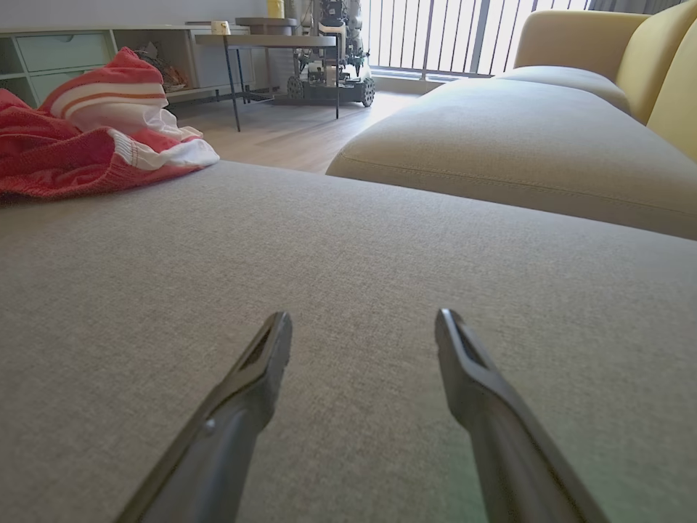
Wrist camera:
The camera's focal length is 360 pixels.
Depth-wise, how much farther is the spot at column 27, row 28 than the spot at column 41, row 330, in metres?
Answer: About 1.429 meters
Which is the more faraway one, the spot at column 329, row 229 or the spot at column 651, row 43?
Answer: The spot at column 651, row 43
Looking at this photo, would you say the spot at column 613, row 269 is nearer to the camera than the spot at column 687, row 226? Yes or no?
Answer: Yes
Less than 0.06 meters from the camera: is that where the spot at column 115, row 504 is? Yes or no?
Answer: No
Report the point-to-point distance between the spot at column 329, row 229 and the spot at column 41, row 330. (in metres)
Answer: About 0.136 meters
